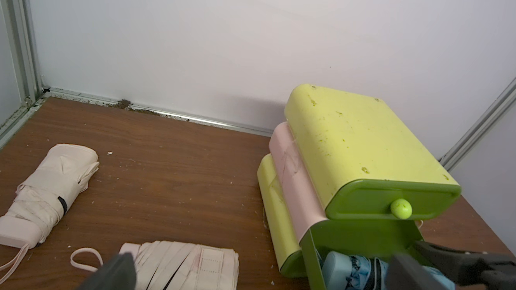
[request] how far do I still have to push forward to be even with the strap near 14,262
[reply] roughly 14.1 cm
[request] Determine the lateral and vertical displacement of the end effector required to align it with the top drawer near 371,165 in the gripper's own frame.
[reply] right by 14.0 cm; down by 10.5 cm
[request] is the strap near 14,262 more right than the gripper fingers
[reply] no
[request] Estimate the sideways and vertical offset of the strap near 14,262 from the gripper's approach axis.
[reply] left by 28.8 cm; down by 20.4 cm
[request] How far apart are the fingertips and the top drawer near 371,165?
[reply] roughly 25.7 cm
